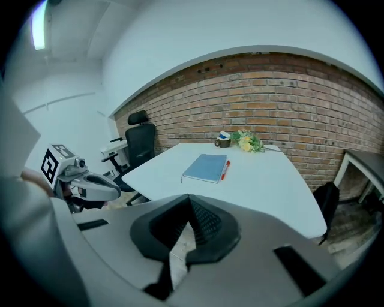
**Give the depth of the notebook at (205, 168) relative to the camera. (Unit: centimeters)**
About 39.4 cm from the camera.

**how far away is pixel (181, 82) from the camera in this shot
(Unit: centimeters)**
76.7 cm, roughly.

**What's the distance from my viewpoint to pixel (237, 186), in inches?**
Around 10.7 in.

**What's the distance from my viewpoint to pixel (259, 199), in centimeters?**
Around 20.2 cm.

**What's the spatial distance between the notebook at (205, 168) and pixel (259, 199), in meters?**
Best guess: 0.239 m.

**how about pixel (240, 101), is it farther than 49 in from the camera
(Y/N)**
N

